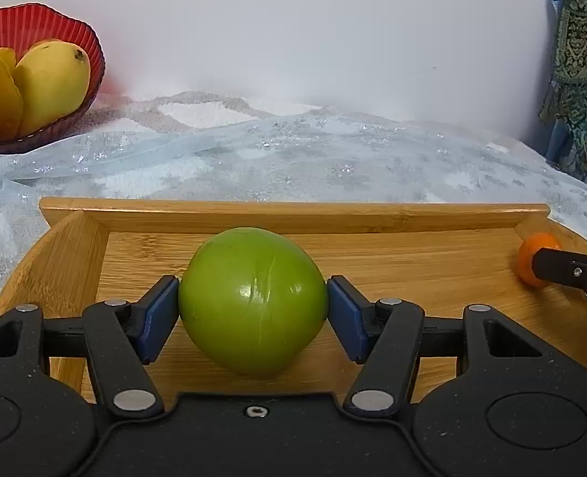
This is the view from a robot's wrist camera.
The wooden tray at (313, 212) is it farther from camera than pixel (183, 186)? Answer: No.
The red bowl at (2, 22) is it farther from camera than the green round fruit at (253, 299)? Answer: Yes.
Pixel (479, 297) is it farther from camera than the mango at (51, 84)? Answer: No.
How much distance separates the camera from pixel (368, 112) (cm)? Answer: 59.2 centimetres.
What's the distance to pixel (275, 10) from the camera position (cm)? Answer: 47.3 centimetres.
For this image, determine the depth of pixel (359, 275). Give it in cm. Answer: 23.6 centimetres.
